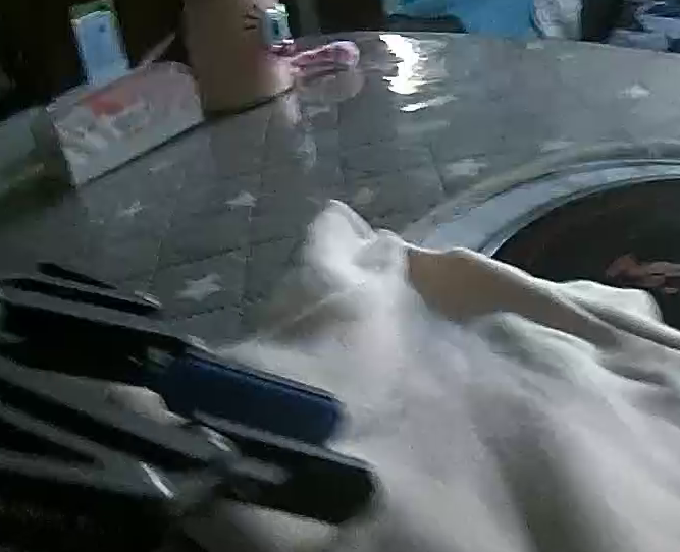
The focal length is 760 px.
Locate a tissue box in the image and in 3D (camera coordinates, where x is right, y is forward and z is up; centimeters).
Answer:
[120, 120], at (-17.7, 58.0, 12.6)

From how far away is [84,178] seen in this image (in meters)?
0.57

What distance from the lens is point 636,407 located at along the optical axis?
0.645 feet

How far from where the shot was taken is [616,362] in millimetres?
212

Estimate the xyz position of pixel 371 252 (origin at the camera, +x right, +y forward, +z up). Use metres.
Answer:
(0.013, 0.308, 0.010)

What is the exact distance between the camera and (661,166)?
40.4 cm

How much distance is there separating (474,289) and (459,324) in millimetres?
16

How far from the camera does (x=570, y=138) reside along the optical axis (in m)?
0.45

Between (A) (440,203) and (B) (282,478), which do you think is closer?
(B) (282,478)

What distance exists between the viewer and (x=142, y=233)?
46.1cm

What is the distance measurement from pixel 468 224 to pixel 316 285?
123 mm

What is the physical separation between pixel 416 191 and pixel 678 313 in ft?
0.58

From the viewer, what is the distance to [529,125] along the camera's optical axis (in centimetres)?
48.4

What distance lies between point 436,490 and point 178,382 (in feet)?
0.26

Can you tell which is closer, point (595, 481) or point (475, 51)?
point (595, 481)

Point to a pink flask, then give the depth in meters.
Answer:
(232,18), 0.609 meters

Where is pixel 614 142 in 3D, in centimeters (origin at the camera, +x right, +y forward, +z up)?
(16.2, 43.6, 8.6)

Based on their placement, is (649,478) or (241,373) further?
(241,373)

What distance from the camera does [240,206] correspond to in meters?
0.46
